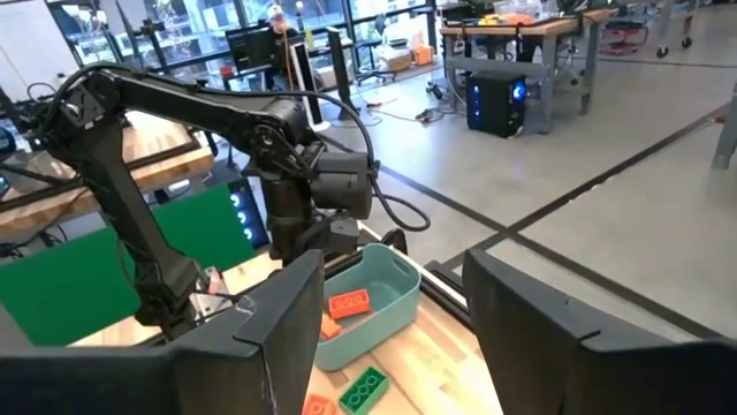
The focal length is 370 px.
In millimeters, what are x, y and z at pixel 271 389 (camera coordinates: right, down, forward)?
(-16, 30, 61)

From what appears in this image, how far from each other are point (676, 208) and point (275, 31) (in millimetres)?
3753

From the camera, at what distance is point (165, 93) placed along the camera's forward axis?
40.7 centimetres

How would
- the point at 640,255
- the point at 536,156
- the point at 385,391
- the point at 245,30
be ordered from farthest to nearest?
the point at 245,30
the point at 536,156
the point at 640,255
the point at 385,391

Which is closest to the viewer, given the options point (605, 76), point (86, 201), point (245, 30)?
point (86, 201)

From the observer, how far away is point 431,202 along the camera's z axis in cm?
254.2

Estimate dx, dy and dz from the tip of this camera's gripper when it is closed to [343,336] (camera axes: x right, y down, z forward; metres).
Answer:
(-0.042, 0.156, 0.389)

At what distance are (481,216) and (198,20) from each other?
354.2 centimetres

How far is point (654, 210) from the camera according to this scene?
2.04 meters

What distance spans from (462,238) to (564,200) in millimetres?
718

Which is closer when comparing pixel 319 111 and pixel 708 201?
pixel 708 201

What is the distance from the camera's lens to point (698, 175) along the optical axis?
2.24m

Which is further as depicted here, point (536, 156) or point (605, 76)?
point (605, 76)

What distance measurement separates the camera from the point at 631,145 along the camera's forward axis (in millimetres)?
2705

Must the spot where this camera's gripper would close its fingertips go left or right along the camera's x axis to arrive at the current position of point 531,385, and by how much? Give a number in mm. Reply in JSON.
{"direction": "right", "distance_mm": 22}

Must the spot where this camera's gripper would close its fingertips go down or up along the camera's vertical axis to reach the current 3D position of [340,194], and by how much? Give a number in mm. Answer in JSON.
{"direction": "up", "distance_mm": 30}

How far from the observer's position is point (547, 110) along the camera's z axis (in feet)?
10.05

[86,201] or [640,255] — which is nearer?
[86,201]

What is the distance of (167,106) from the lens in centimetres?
41.3

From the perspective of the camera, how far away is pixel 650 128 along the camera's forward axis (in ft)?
9.45

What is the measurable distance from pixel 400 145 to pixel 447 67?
1071mm

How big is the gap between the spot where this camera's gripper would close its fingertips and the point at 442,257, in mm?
1981

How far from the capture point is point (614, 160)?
100.92 inches

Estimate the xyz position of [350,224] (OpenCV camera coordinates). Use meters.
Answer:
(-0.021, 0.026, 0.489)

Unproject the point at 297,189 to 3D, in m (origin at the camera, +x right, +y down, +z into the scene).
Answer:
(-0.081, -0.017, 0.437)

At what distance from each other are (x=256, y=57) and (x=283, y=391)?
433.0 centimetres

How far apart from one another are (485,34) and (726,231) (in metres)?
2.20
